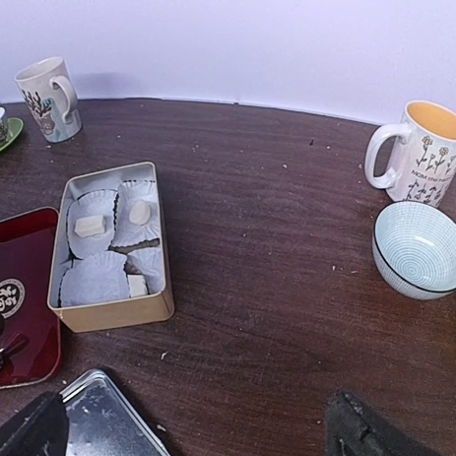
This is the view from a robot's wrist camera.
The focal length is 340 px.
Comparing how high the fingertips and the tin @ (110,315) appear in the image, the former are lower.
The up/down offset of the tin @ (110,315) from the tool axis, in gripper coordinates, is 10.2 cm down.
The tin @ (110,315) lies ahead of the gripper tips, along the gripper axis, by 18.1 cm.
